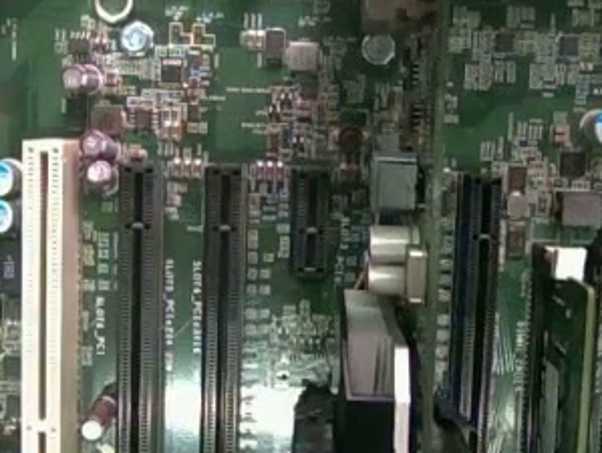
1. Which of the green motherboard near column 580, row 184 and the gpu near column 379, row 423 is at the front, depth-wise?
the gpu
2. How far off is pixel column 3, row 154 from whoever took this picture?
19.5 centimeters
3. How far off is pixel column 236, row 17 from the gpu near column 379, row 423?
10.6 centimeters
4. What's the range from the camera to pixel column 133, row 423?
20.2 centimeters
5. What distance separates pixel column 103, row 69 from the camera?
19.2 centimeters
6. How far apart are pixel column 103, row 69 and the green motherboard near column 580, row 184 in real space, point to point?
12.0 centimeters
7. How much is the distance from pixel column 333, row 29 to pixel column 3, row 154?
8.6 centimeters
